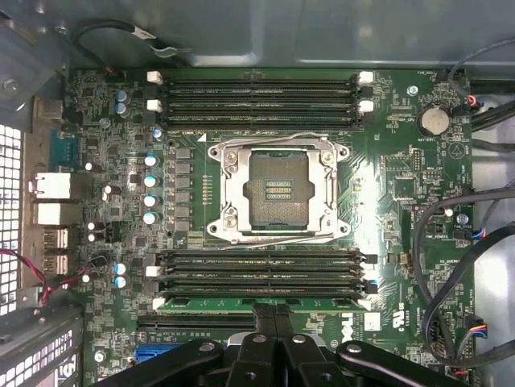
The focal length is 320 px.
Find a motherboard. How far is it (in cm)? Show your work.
Location: (249, 185)
Edge pixels: (67, 228), (415, 222)
Span in pixels = √((415 − 67)² + (228 − 222)²) = 348 px
Real span ≈ 25.1 cm
Depth = focal length × real span ÷ span in pixels = 320 × 25.1 ÷ 348 = 23.1 cm
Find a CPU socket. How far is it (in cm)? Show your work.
Location: (278, 181)
Edge pixels: (221, 189), (337, 188)
Span in pixels = √((337 − 221)² + (189 − 188)²) = 116 px
Real span ≈ 8.4 cm
Depth = focal length × real span ÷ span in pixels = 320 × 8.4 ÷ 116 = 23.2 cm
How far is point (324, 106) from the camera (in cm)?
23.1
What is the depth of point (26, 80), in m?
0.175
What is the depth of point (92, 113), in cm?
23.7
